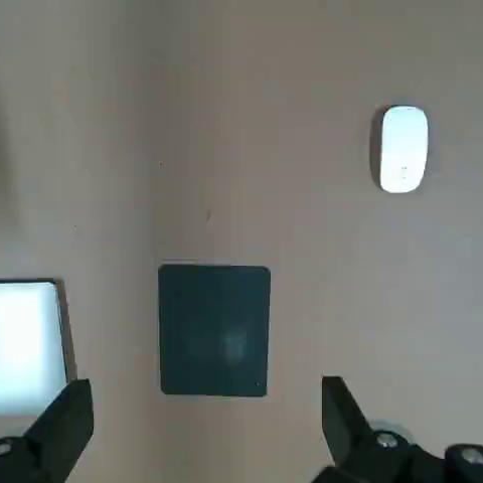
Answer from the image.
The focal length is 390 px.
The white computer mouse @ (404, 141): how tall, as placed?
2.0 cm
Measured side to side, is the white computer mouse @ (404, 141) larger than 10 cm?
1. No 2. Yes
1. No
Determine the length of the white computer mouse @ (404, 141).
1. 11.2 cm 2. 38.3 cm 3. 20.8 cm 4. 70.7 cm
1. 11.2 cm
